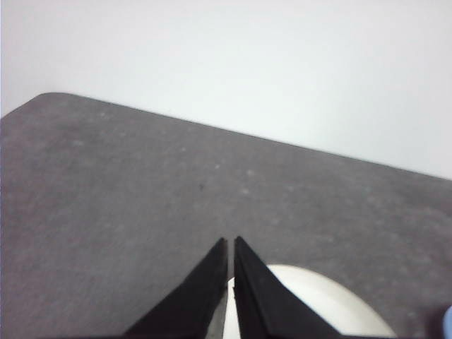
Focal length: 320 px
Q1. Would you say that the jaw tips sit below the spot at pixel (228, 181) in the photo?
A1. yes

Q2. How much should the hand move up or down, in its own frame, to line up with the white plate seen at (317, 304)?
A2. down: 19.8 cm

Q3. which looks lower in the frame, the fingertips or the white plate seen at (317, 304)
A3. the white plate seen at (317, 304)

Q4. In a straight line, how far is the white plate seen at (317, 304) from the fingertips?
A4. 28.5 cm

